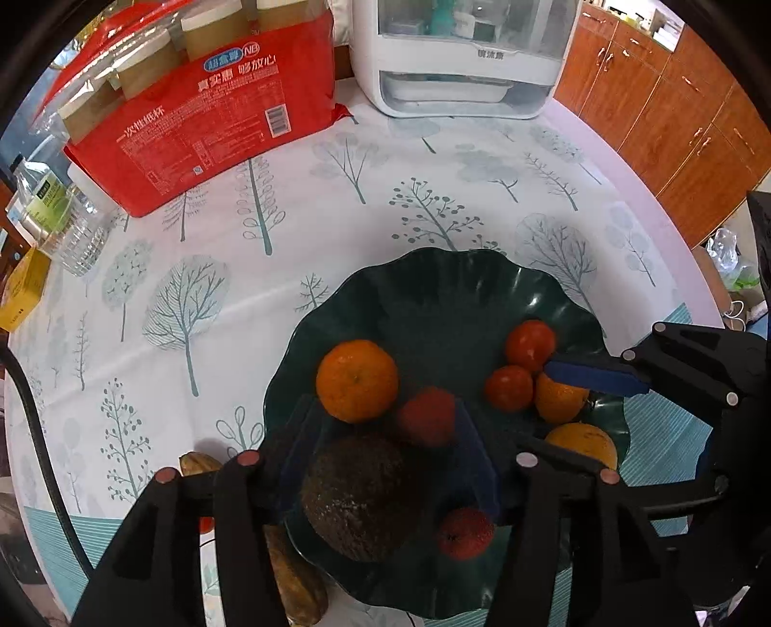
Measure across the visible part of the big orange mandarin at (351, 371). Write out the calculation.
True size ≈ 4.5 cm
Endpoints: (338, 344), (375, 418)
Apparent size = √((375 - 338)² + (418 - 344)²) = 83 px
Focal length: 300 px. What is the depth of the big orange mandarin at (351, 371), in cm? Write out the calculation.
Depth = focal length · true size / apparent size = 300 · 4.5 / 83 = 16.3 cm
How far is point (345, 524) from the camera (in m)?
0.11
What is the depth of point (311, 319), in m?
0.17
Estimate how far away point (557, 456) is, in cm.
9.0
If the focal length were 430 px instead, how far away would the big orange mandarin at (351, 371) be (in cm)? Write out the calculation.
Depth = focal length · true size / apparent size = 430 · 4.5 / 83 = 23.3 cm
